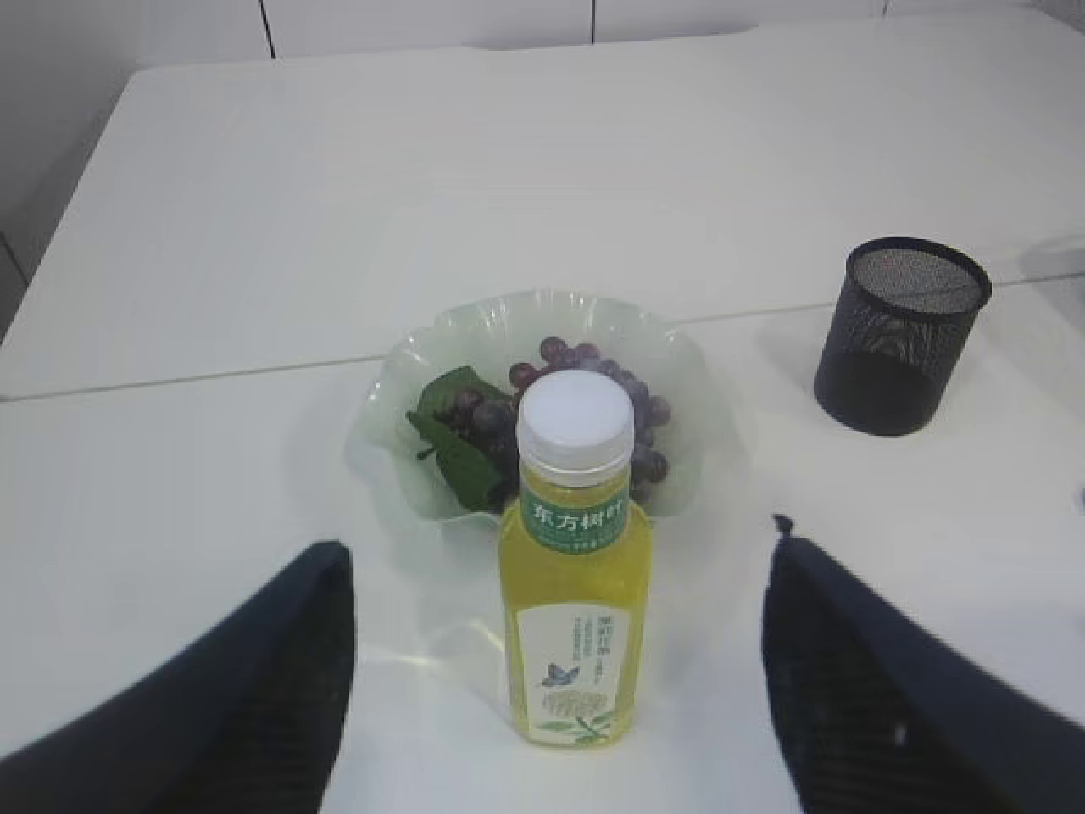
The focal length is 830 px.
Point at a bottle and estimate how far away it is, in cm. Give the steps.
Location: (573, 533)
Edges: (500, 558), (650, 558)
Size in the image = 650 - 500 = 150 px
Real size ≈ 5.8 cm
Distance = focal length * real size / size in the image = 830 * 5.8 / 150 = 32.1 cm
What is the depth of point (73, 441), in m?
0.555
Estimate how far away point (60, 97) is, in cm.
102.3
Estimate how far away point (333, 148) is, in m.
0.856
